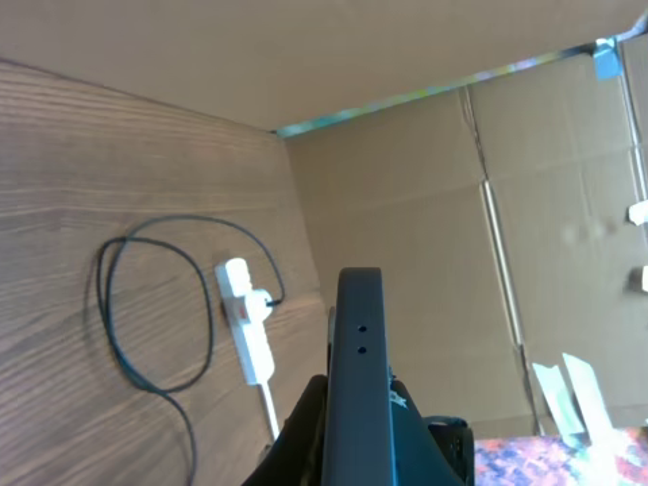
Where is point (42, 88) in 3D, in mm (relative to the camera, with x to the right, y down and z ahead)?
(-304, -168, 504)

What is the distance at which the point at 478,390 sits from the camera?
0.995m

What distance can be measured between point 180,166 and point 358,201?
0.462 metres

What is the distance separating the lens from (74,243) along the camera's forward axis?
49.8 centimetres

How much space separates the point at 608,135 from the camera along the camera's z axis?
2.785ft

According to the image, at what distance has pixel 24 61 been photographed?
484mm

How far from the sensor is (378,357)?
0.086 m

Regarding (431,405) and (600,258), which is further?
(431,405)

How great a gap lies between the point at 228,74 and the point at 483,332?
75.0 cm

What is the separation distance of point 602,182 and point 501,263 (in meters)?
0.266

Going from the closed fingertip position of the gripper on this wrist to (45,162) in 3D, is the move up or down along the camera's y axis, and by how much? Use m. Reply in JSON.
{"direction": "up", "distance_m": 0.119}

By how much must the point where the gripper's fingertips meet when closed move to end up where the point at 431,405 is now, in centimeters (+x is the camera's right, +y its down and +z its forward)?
(25.2, 36.0, 94.4)

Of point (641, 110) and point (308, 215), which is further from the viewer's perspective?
point (308, 215)

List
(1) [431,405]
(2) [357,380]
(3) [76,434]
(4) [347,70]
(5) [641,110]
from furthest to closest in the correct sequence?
(1) [431,405], (5) [641,110], (4) [347,70], (3) [76,434], (2) [357,380]

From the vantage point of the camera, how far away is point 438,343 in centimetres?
101.4

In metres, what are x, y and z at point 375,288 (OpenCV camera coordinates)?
(0.012, 0.011, 0.103)

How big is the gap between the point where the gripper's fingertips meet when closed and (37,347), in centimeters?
44.4

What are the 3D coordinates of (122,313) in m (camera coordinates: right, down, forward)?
(-0.235, 0.083, 0.536)

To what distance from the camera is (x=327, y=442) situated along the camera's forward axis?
0.230 feet

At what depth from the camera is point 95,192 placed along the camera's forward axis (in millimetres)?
537

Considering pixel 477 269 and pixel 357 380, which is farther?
pixel 477 269

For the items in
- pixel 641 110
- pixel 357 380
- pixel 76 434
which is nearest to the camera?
pixel 357 380

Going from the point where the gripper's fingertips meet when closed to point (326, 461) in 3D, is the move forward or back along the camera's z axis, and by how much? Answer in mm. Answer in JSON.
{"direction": "back", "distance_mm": 28}

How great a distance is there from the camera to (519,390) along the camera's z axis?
0.964 metres

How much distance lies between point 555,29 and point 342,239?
0.615 m

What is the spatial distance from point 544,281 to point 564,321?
99 millimetres

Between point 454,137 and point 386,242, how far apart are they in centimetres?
28.4
